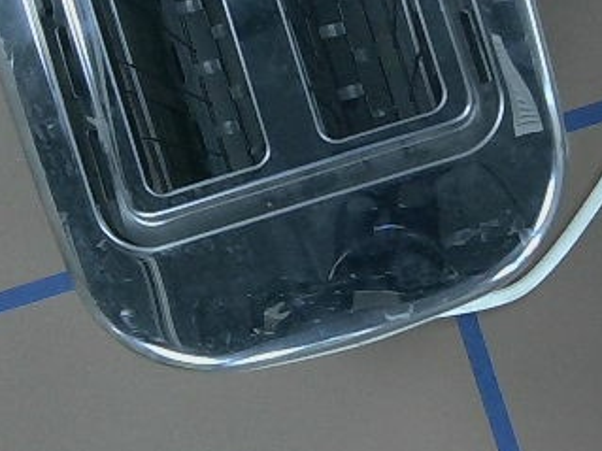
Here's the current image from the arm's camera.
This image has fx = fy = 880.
For this image, determine the depth of pixel (46, 38). I need it in centimeters. Format: JSON Answer: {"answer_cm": 25.6}
What's the camera's distance to pixel (518, 146) (centimeters)? Format: JSON Answer: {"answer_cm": 23.9}
Find the distance between pixel (478, 323) and the camera. I need it in centimeters. Format: JSON Answer: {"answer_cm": 42.2}
Pick the farther one: pixel (380, 440) or pixel (482, 223). Format: JSON Answer: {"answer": "pixel (380, 440)"}
Along the viewing direction, how far away is pixel (214, 199) (centimeters)? Format: JSON Answer: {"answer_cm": 24.8}
Say the depth of pixel (272, 180). I need it in centimeters. Format: JSON Answer: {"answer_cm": 24.6}
